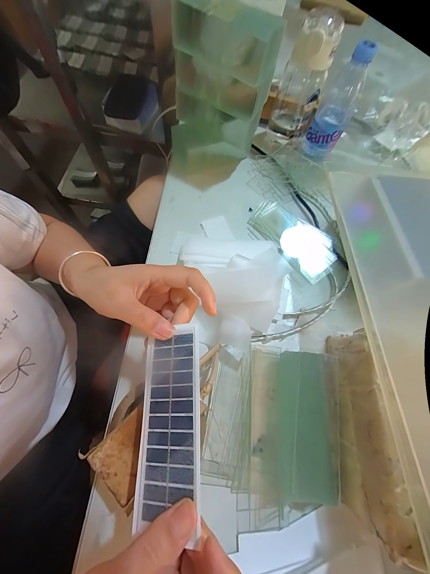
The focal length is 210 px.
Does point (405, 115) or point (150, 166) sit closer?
point (405, 115)

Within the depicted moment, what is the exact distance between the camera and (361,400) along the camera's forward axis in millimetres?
210

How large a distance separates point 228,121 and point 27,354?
1.459 feet

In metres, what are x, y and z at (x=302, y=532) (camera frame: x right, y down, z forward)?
(0.088, 0.248, 0.209)

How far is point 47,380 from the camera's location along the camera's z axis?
0.277 m

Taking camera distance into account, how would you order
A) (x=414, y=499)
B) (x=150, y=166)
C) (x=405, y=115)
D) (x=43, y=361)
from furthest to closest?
(x=150, y=166)
(x=405, y=115)
(x=43, y=361)
(x=414, y=499)

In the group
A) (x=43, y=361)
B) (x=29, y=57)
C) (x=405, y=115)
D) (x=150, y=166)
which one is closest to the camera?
(x=43, y=361)

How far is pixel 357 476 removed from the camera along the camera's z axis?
0.665 feet

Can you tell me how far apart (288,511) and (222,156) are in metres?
0.518

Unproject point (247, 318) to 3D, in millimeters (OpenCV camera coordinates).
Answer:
(43, 41, 270)

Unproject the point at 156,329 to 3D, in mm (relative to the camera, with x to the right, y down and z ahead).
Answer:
(-53, 39, 187)

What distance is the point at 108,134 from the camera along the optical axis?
59.6cm

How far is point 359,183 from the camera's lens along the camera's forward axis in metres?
0.283

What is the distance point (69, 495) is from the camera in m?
0.321

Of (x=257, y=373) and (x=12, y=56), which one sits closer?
(x=257, y=373)

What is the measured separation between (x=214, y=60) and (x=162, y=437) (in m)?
0.571

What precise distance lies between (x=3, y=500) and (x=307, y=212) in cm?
65.0

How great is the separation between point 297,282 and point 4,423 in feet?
1.328

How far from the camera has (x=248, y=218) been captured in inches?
13.95

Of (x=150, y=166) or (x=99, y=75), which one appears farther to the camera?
(x=150, y=166)

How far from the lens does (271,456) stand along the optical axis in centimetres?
22.7

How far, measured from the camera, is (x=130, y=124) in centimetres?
53.0

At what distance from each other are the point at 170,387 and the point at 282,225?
299 millimetres
